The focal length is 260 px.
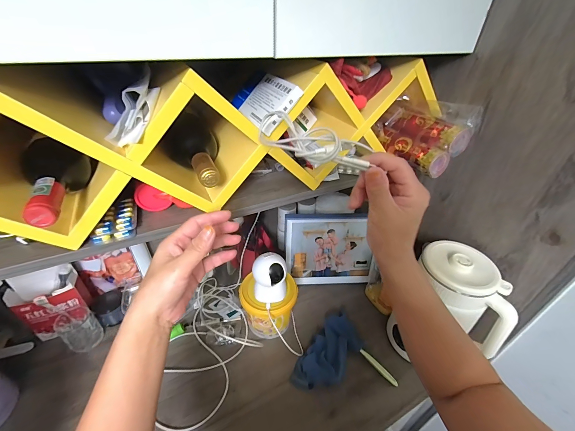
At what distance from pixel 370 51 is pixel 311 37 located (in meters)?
0.163

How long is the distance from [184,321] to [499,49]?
859 mm

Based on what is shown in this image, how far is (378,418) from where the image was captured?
20.85 inches

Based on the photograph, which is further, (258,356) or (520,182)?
(258,356)

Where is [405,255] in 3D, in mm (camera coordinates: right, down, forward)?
(132, 45, 295)

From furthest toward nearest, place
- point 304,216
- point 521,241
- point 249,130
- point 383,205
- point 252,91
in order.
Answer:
point 304,216
point 521,241
point 252,91
point 249,130
point 383,205

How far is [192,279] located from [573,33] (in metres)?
0.595

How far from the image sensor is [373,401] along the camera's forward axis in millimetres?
547

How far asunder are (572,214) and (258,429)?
65.1 centimetres

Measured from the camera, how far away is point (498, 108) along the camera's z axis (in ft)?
1.488

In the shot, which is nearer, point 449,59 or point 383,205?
point 383,205

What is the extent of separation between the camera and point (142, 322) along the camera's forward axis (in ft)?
0.859

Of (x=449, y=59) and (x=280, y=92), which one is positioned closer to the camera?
(x=280, y=92)

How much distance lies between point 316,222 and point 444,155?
345 mm

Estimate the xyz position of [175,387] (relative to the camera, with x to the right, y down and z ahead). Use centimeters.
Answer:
(-23.9, 36.8, 56.6)

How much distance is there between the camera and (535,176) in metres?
0.437

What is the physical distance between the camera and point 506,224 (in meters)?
0.490

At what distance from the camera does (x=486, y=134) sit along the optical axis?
47.9 cm

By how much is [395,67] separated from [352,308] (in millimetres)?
582

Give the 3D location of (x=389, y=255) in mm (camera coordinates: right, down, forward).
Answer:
(110, 44, 287)

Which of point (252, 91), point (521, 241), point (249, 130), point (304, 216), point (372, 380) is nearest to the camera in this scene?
point (249, 130)

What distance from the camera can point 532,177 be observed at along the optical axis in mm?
440

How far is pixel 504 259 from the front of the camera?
20.04 inches
